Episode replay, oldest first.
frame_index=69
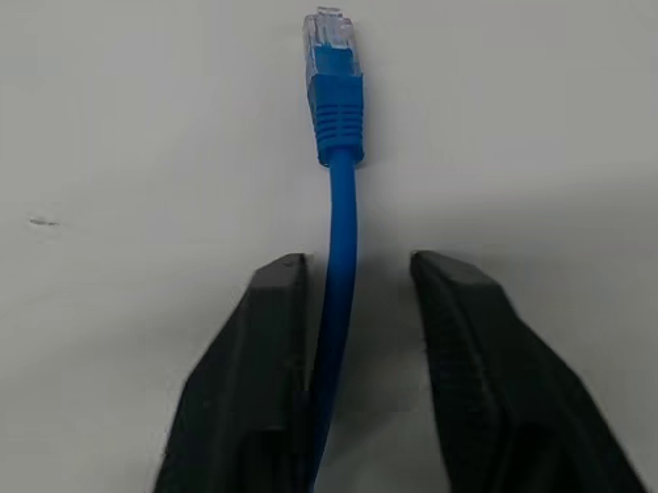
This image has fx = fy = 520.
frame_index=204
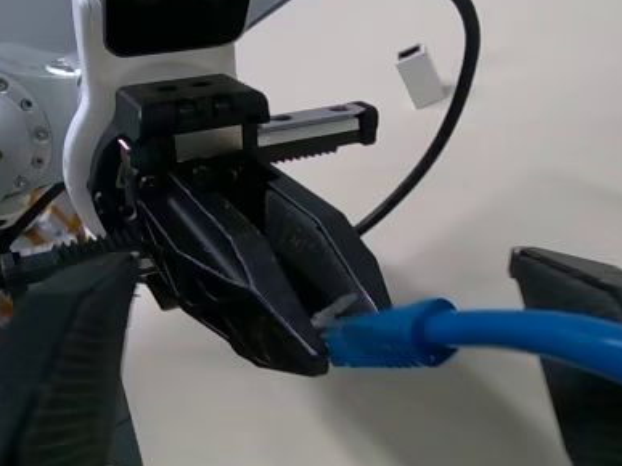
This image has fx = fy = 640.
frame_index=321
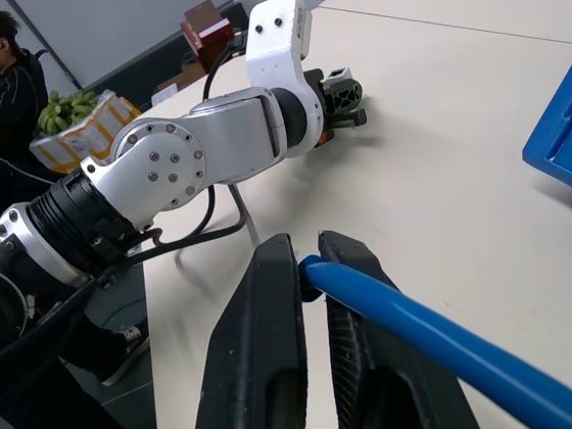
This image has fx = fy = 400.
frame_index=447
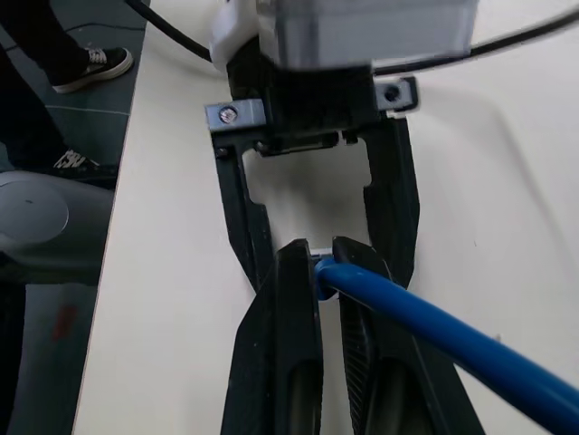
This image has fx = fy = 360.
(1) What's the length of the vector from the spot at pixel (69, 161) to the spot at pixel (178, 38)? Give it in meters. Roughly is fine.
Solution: 0.88
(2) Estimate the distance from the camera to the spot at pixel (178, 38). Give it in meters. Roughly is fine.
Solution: 0.21
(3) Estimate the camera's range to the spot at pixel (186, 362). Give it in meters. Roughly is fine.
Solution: 0.15
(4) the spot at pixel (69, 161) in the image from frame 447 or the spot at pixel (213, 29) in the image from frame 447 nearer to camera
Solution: spot at pixel (213, 29) in the image from frame 447
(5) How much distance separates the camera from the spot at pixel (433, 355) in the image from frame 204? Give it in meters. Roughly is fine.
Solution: 0.09
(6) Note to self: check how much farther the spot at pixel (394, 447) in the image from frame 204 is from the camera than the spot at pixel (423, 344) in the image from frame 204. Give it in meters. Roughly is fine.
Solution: 0.14
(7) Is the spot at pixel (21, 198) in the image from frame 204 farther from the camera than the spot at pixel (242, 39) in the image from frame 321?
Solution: no
